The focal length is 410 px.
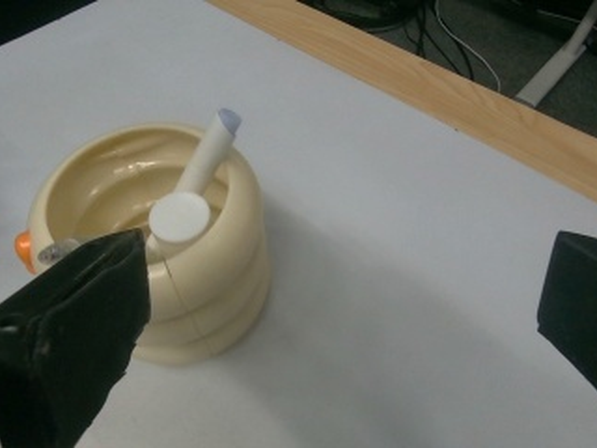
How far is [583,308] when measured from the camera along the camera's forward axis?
76 millimetres

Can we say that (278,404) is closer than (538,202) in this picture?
Yes

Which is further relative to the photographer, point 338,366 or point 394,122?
point 394,122

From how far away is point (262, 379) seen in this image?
227 millimetres

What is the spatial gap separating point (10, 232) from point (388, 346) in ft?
0.867

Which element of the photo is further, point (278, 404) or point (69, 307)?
point (278, 404)

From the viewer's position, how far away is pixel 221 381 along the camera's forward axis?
0.226 metres

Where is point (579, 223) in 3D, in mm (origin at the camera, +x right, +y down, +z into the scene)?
(201, -1, 286)

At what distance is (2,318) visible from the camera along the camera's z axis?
0.056 metres

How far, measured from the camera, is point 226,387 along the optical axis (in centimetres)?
22.4

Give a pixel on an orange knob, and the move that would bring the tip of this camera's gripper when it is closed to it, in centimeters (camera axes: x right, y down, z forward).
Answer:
(23, 251), offset (-12.4, 0.5, 5.5)

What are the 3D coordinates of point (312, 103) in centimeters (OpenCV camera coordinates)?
(1.2, -10.5, 35.4)

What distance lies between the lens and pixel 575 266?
77 millimetres

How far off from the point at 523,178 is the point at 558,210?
0.112ft

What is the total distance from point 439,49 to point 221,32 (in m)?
1.282

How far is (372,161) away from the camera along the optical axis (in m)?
0.317

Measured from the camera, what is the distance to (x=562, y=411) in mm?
219

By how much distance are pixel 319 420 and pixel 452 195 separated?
0.600 ft
